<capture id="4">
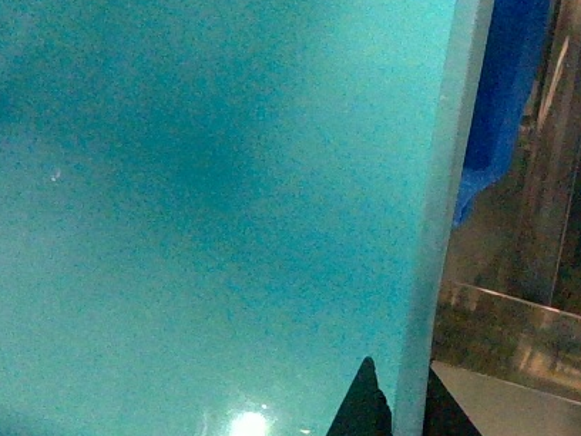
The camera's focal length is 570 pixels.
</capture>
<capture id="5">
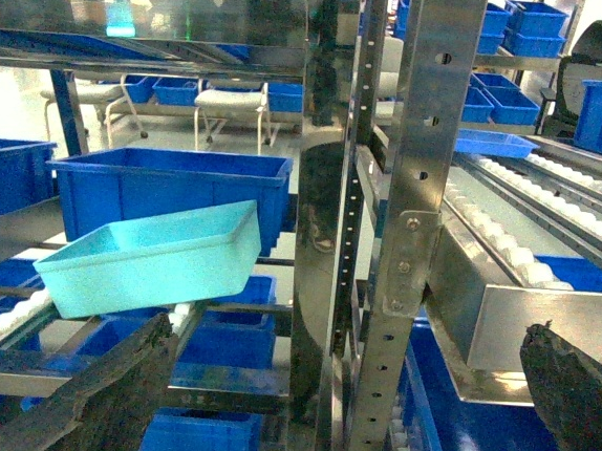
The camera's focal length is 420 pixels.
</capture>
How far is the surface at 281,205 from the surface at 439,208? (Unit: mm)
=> The distance from the surface at 281,205 to the surface at 439,208 is 547 mm.
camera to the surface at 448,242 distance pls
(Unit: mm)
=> The camera sees the surface at 448,242 at a depth of 376 mm.
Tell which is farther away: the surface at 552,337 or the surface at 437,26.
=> Seen from the camera, of the surface at 552,337 and the surface at 437,26 the further one is the surface at 437,26.
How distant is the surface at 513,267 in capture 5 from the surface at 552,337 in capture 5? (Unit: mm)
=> From the surface at 552,337 in capture 5 to the surface at 513,267 in capture 5 it is 344 mm.
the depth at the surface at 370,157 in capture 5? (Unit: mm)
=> From the lens, the surface at 370,157 in capture 5 is about 870 mm away.
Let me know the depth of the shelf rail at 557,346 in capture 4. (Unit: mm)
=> The shelf rail at 557,346 in capture 4 is at a depth of 226 mm.
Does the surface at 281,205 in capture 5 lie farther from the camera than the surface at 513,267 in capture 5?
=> Yep
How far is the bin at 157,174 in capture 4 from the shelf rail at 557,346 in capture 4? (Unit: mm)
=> Taking depth into account, the bin at 157,174 in capture 4 and the shelf rail at 557,346 in capture 4 are 173 mm apart.
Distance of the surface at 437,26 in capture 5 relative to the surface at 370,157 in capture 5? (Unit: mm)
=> A string stretched from the surface at 370,157 in capture 5 to the surface at 437,26 in capture 5 would measure 551 mm.
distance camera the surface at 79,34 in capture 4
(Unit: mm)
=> From where the picture was taken, the surface at 79,34 in capture 4 is about 244 mm away.
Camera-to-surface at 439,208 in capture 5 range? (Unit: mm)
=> From where the picture was taken, the surface at 439,208 in capture 5 is about 394 mm away.
